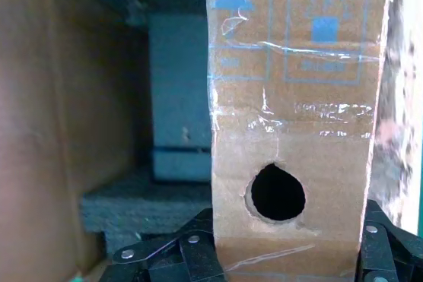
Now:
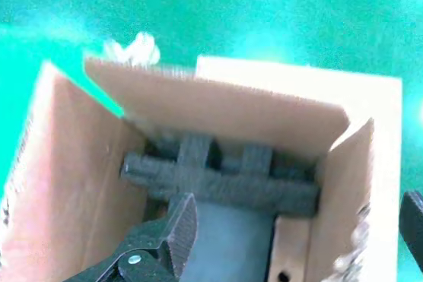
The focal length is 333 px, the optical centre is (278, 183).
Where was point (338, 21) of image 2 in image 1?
out of view
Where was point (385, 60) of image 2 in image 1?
out of view
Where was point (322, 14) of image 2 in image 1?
out of view
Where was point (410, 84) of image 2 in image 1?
out of view
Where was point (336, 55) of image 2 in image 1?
out of view
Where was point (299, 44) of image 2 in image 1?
out of view
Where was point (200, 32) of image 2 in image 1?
out of view
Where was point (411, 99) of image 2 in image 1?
out of view
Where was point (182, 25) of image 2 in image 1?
out of view
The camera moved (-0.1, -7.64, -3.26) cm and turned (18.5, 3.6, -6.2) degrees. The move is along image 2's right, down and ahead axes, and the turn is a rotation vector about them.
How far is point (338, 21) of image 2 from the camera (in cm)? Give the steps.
In image 1: out of view, so can't triangulate
Depth ≈ 48.4 cm
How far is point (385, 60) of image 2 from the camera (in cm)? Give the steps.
In image 1: out of view, so can't triangulate
Depth ≈ 48.2 cm
